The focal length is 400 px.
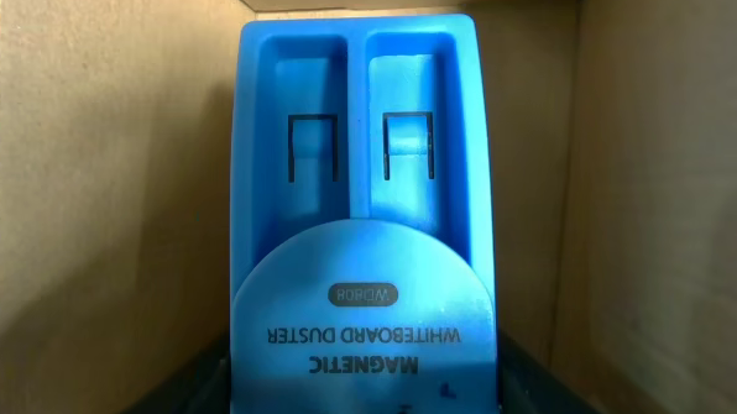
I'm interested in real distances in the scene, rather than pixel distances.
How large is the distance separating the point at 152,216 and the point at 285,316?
0.229 ft

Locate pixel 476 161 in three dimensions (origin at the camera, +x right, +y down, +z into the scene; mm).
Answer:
(21, -9, 80)

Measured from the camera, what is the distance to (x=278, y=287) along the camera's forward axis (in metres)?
0.074

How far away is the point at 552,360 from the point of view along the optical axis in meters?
0.150

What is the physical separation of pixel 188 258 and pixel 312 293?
3.10 inches

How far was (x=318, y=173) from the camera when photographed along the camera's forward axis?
8.7cm

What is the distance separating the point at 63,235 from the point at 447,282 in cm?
8.9

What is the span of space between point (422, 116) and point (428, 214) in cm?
2.2

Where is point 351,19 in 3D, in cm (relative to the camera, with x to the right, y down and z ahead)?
(-0.4, -4.1, 8.6)

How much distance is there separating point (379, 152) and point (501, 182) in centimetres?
8.1

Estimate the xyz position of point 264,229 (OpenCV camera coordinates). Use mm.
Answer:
(-21, 5, 82)

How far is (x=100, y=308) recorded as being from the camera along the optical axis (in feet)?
0.339

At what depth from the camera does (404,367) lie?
7.3cm

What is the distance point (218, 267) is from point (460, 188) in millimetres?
105

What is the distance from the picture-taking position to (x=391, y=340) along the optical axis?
0.073m

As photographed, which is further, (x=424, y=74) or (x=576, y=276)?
(x=576, y=276)

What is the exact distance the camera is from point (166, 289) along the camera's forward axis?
12.6cm

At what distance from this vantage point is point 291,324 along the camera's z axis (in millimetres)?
74

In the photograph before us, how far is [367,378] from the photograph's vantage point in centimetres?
7.3

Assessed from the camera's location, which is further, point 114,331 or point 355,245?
point 114,331

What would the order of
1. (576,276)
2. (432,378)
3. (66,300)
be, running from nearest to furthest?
(432,378) < (66,300) < (576,276)

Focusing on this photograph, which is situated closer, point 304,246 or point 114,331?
point 304,246

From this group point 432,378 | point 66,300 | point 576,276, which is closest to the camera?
point 432,378
